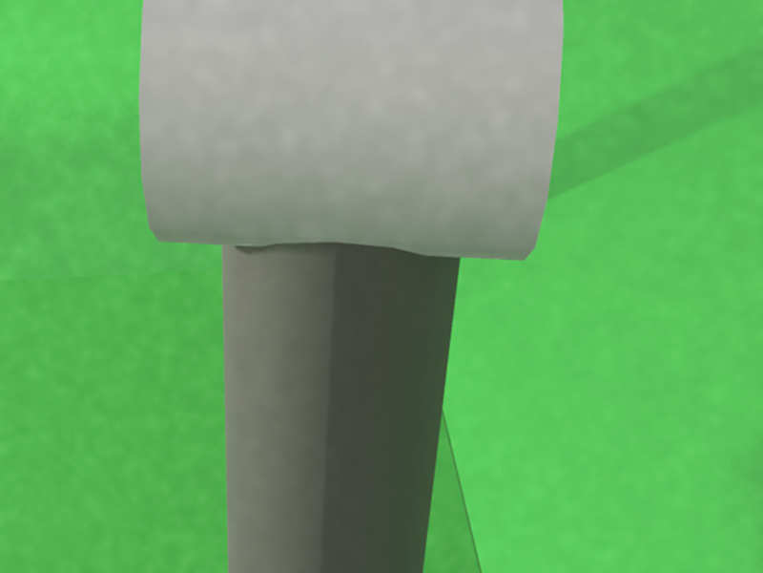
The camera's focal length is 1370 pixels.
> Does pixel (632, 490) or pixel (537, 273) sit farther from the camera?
Pixel (537, 273)
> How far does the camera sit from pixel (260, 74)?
1 foot
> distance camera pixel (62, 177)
7 feet
